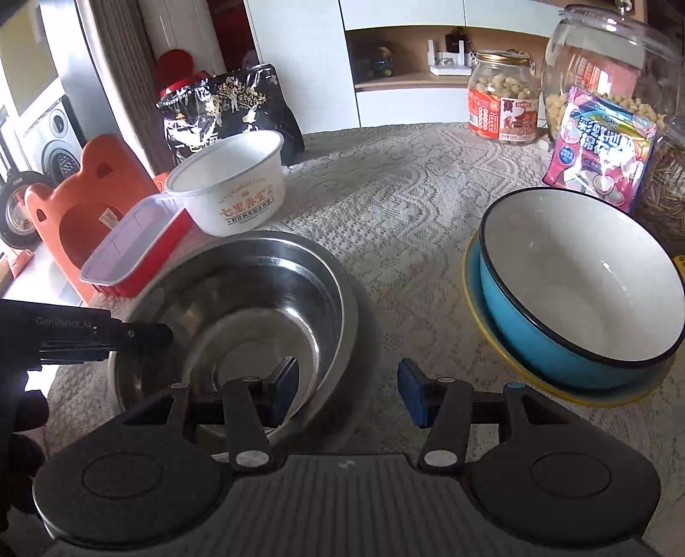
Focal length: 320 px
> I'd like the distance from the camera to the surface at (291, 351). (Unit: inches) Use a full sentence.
The scene depth at the surface at (291, 351) is 9 inches.
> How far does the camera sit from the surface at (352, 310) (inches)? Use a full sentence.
In camera coordinates, the surface at (352, 310) has a depth of 6 inches.
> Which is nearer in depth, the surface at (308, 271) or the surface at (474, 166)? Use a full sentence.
Of the surface at (308, 271) and the surface at (474, 166), the one in front from the camera's view is the surface at (308, 271).
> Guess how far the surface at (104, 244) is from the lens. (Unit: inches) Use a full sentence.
Along the camera's viewing axis, the surface at (104, 244) is 13 inches out.
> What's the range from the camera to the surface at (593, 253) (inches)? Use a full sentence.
From where the picture was taken, the surface at (593, 253) is about 7 inches away.
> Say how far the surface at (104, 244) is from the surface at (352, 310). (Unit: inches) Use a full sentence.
A straight line from the surface at (104, 244) to the surface at (352, 310) would be 15 inches long.
